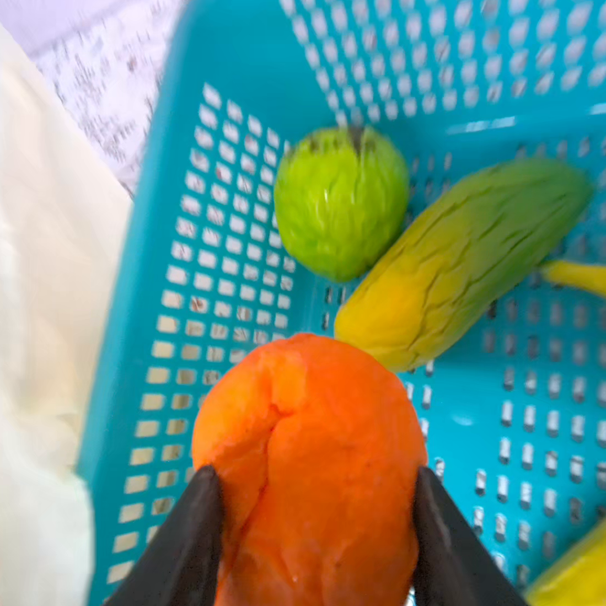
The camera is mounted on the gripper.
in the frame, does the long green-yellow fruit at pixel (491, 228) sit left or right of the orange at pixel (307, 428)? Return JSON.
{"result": "right"}
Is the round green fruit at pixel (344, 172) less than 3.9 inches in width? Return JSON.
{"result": true}
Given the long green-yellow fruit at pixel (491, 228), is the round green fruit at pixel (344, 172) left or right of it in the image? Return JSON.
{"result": "left"}
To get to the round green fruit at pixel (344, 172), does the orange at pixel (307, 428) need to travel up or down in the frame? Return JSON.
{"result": "up"}
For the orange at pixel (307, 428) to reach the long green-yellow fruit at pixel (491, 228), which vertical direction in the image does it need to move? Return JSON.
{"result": "up"}
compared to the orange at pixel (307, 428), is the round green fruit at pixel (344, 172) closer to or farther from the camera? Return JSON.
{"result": "farther"}
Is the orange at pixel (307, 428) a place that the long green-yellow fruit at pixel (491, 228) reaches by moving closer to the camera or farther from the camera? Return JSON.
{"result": "closer"}
